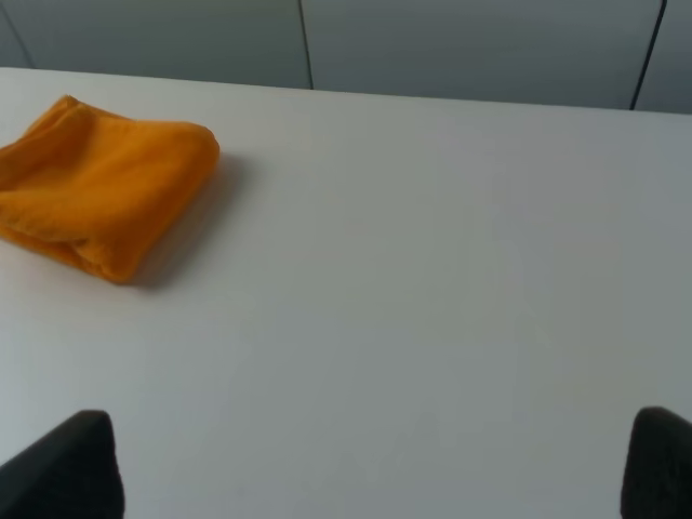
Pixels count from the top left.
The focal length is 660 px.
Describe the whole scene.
A folded orange cloth lies on a plain, mostly empty white surface, with grey panels behind it. Two dark gripper fingertips show at the lower corners of the view.
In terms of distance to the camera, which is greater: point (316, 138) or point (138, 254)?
point (316, 138)
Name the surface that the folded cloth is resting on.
A white tabletop.
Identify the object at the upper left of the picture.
It is a folded orange cloth, like a small towel.
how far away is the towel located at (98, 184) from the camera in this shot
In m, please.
0.573m
